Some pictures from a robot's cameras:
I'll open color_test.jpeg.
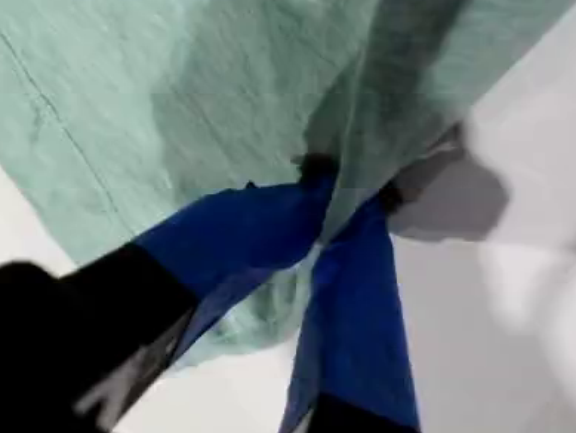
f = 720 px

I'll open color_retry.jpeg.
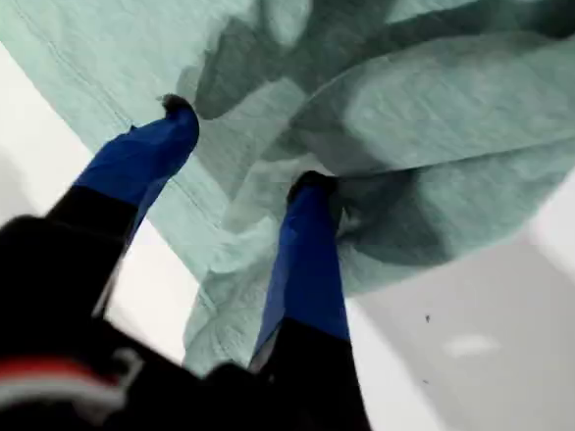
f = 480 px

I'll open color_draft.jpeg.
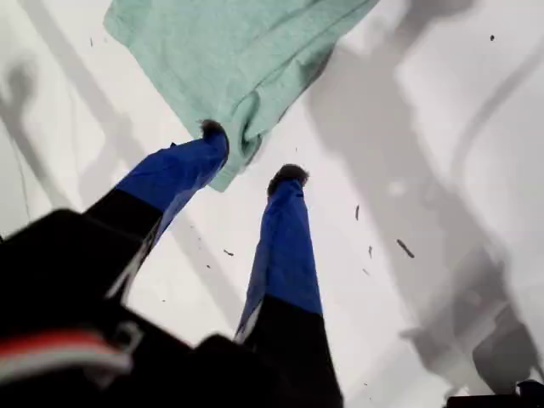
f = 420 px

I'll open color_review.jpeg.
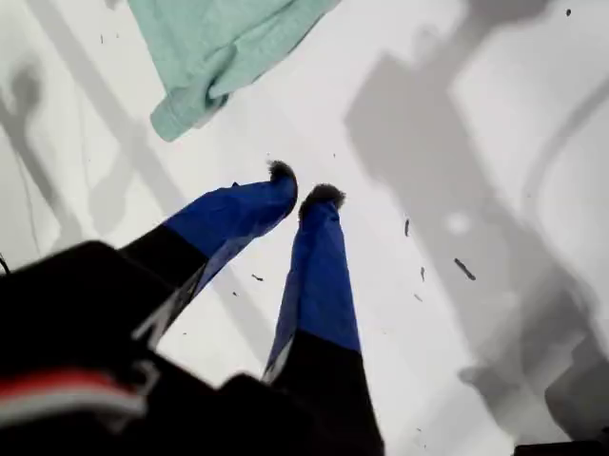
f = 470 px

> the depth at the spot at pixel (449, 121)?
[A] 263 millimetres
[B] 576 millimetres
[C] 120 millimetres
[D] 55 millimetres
A
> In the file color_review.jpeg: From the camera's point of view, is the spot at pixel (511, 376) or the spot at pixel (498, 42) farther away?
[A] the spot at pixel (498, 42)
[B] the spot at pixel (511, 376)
B
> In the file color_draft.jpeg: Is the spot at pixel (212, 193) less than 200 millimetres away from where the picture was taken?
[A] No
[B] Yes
A
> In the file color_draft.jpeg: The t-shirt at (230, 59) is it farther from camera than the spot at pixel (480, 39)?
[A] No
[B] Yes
B
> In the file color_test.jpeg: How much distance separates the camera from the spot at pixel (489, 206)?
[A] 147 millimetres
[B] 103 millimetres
A
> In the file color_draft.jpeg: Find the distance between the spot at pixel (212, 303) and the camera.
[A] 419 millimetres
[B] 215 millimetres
A
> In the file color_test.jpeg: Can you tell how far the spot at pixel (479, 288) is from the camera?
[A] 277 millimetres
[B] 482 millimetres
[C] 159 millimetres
C
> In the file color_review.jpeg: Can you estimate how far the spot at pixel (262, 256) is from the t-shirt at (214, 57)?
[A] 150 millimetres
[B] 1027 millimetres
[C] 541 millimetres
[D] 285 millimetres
A
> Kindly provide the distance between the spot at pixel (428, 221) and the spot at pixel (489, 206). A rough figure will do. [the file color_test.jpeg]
15 millimetres
